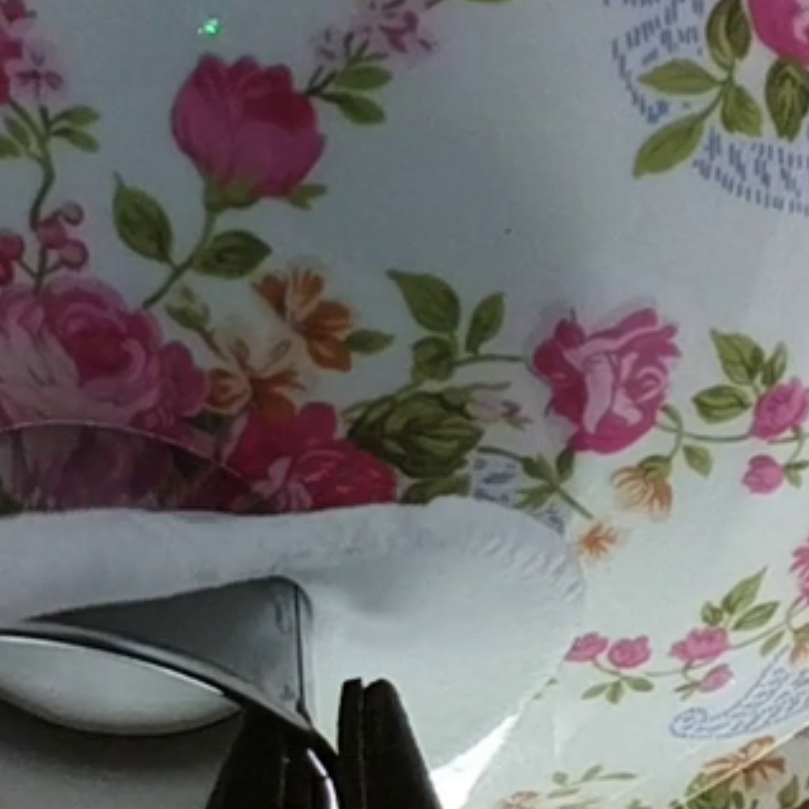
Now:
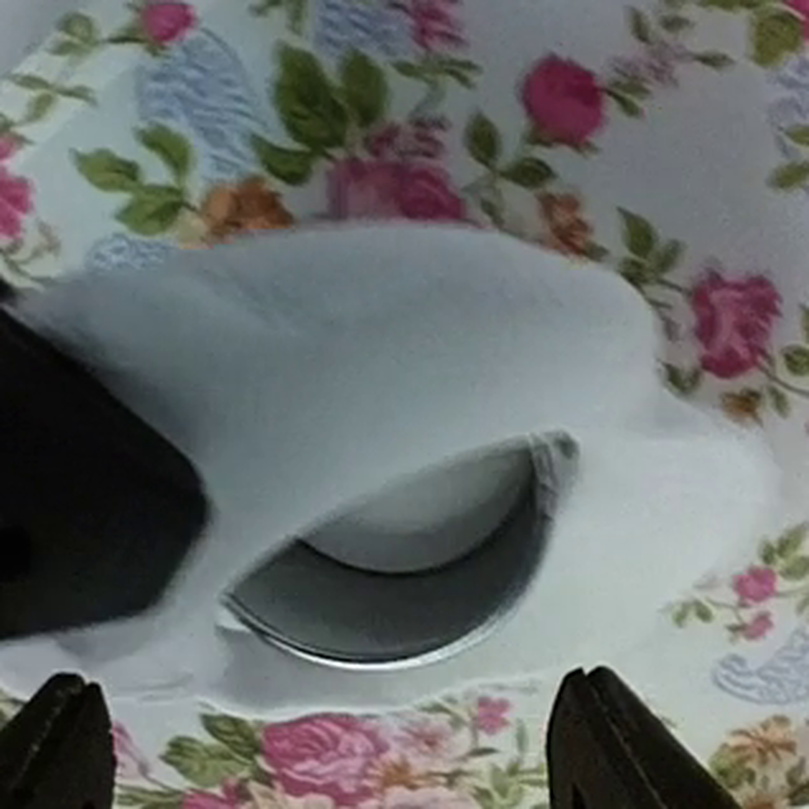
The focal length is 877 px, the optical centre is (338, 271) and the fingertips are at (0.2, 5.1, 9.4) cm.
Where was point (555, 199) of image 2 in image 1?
[284, 283]
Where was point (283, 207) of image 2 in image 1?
out of view
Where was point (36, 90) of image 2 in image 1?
out of view
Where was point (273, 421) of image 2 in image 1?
out of view
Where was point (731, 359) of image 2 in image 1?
[616, 428]
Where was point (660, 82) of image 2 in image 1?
[403, 53]
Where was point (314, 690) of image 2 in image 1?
out of view
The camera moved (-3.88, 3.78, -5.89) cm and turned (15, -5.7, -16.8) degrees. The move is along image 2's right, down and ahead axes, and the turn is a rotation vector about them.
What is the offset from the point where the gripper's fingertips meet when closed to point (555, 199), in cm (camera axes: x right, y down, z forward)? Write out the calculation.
In image 1: (284, 283)
Lens distortion: small
Corrected for the turn = (284, 283) rotated by (-15, 5.7, 16.8) degrees = (335, 511)
Shift in y = 511 - 199 = 312 px
Pixels from centre = 511 - 271 = 240 px
Depth = (focal length * move down - pixels from centre * move ahead) / shift = (877 * 3.78 - 240 * (-5.89)) / 312 = (3315.06 - (-1413.6)) / 312 = 4728.66 / 312 = 15.2 cm
Right of the camera = (x - centre x) * depth / focal length = (555 - 338) * 15.2 / 877 = 3.8 cm
Down from the camera = (y - centre y) * depth / focal length = (199 - 271) * 15.2 / 877 = -1.2 cm
From the fingertips = (right, down, depth) - fingertips = (3.8, -1.2, 15.2) - (0.2, 5.1, 9.4) = (3.6, -6.3, 5.8) cm
Would the fingertips close on that exact spot? no
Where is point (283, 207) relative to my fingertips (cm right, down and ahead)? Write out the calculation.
In image 1: out of view, so can't triangulate
Estimated depth ≈ 16.2 cm
Right of the camera = (x - centre x) * depth / focal length = (283 - 338) * 16.2 / 877 = -1.0 cm
Down from the camera = (y - centre y) * depth / focal length = (207 - 271) * 16.2 / 877 = -1.2 cm
From the fingertips = (right, down, depth) - fingertips = (-1.0, -1.2, 16.2) - (0.2, 5.1, 9.4) = (-1.2, -6.3, 6.8) cm
Would the fingertips close on that exact spot? no
